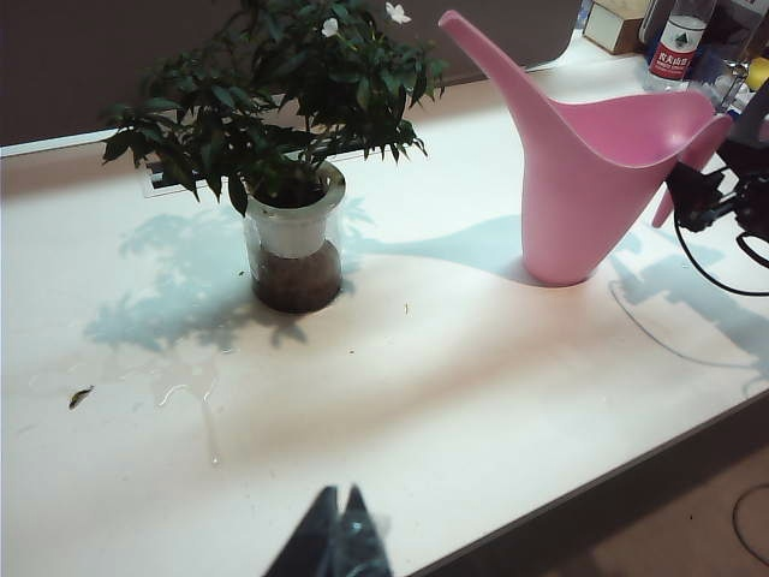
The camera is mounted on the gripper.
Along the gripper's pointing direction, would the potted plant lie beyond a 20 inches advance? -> No.
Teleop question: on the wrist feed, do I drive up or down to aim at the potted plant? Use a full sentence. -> In the camera picture, the vertical way to aim at the potted plant is up.
